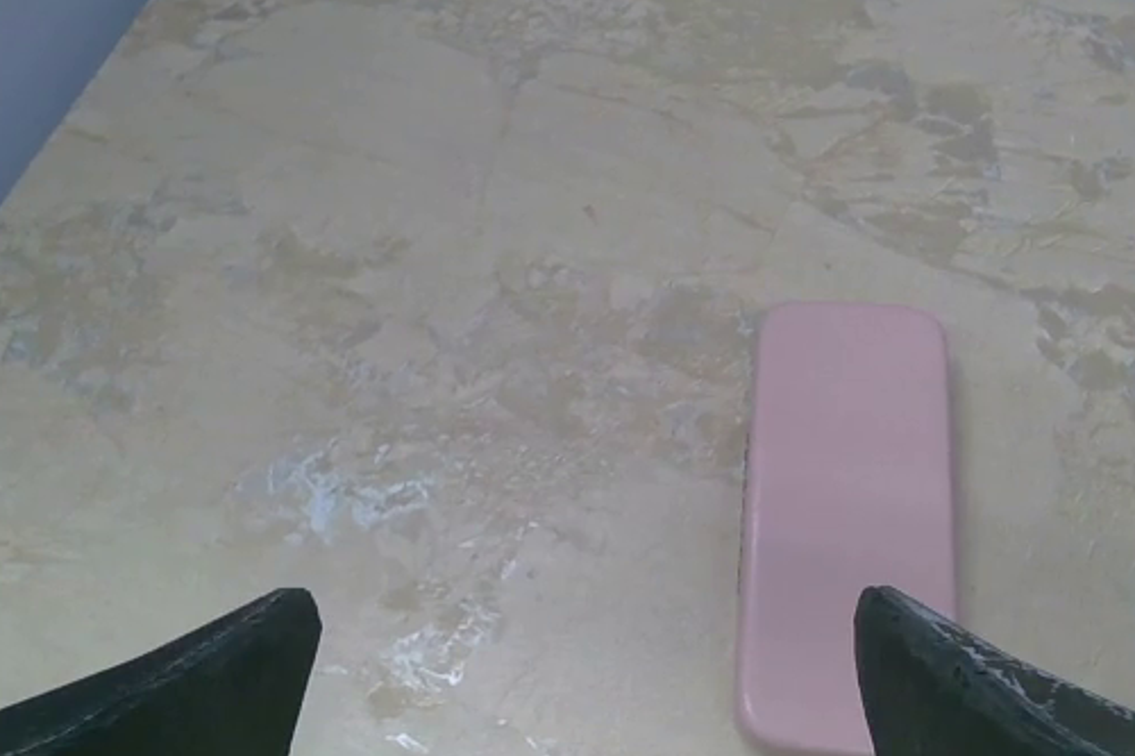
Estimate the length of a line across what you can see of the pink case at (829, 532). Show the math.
True span ≈ 6.9 cm
Opposite edges: (744, 529), (955, 537)
Span in the image = √((955 - 744)² + (537 - 529)²) = 211 px
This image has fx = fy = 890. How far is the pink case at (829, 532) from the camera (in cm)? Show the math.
Distance from the camera = focal length · true span / span in the image = 890 · 6.9 / 211 = 29.1 cm
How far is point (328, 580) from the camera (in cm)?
33.2
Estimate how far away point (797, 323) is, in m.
0.327
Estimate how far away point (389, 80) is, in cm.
43.4
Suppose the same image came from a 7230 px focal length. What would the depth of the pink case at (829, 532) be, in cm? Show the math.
Distance from the camera = focal length · true span / span in the image = 7230 · 6.9 / 211 = 236.4 cm
